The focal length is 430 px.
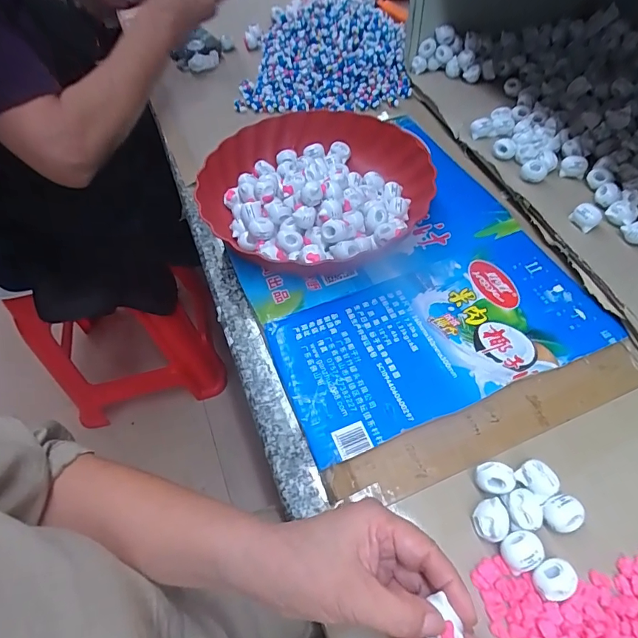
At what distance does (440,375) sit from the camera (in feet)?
1.185

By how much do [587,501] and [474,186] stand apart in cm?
35.3

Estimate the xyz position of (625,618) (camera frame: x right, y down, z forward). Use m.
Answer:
(0.184, 0.180, 0.257)

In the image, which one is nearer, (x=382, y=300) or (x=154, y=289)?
(x=382, y=300)

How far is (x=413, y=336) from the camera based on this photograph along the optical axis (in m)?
0.386

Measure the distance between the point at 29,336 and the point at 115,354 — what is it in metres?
0.525

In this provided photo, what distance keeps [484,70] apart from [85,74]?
1.847ft

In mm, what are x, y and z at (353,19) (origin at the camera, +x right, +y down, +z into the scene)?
(52, -451, 646)

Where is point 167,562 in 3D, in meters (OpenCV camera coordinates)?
(-0.094, 0.151, 0.266)

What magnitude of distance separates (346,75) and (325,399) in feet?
1.603

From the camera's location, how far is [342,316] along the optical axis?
1.321ft

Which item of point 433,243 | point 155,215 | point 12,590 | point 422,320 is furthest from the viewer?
point 155,215

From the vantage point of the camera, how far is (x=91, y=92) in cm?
62.8

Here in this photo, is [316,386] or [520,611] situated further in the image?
[316,386]

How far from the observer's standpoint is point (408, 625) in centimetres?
21.8

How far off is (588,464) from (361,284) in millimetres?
238

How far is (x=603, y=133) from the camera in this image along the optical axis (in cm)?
48.5

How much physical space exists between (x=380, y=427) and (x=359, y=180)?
283mm

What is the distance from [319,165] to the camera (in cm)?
46.1

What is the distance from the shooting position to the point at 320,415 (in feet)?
1.132

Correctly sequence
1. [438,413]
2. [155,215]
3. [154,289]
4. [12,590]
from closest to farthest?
1. [12,590]
2. [438,413]
3. [155,215]
4. [154,289]

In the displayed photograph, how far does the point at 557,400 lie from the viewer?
13.57 inches
